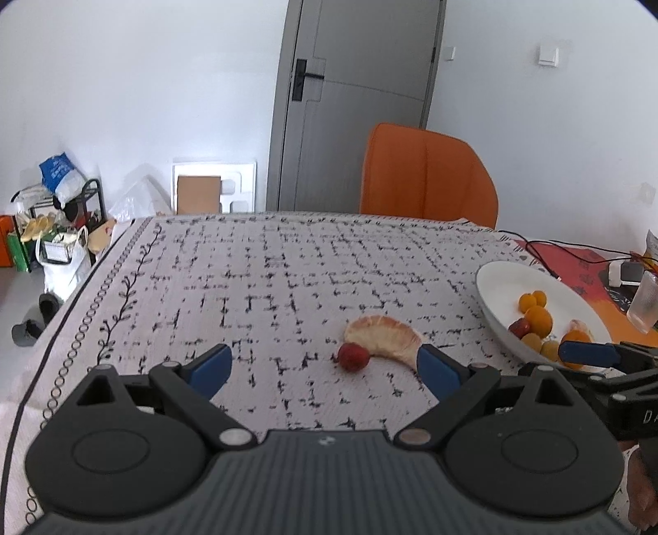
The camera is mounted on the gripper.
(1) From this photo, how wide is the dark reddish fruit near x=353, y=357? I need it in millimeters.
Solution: approx. 25mm
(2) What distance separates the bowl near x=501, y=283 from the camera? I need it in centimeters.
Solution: approx. 34.7cm
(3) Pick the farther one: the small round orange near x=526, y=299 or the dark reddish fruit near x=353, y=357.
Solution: the small round orange
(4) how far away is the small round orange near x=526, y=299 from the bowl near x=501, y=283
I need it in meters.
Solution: approx. 0.041m
